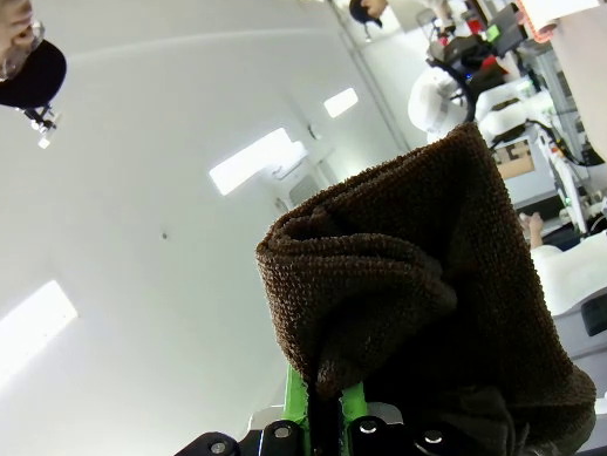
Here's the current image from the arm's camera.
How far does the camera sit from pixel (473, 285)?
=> roughly 0.11 m
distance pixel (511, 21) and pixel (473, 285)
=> roughly 0.83 m
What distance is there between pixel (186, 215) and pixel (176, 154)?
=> roughly 0.37 m
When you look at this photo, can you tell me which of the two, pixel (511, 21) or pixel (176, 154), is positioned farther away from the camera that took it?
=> pixel (176, 154)
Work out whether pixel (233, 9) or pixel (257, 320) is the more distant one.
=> pixel (233, 9)
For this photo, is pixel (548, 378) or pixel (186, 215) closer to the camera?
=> pixel (548, 378)
